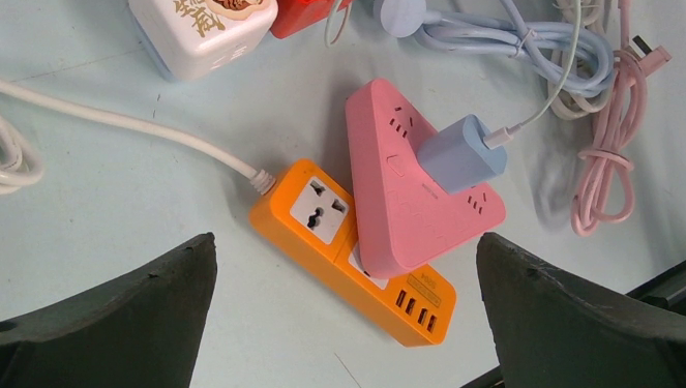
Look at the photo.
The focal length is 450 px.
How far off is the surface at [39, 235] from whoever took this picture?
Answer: 0.259 metres
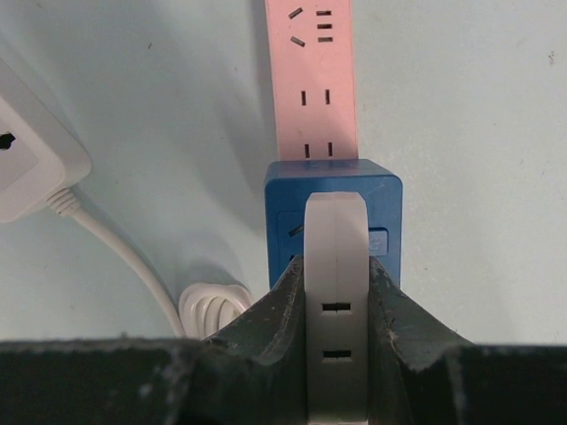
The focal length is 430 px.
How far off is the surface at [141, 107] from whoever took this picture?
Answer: 0.254 metres
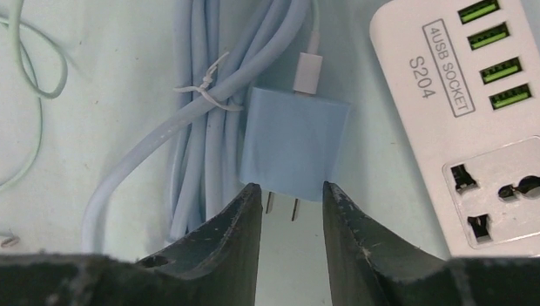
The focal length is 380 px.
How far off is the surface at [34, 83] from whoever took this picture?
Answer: 0.223 metres
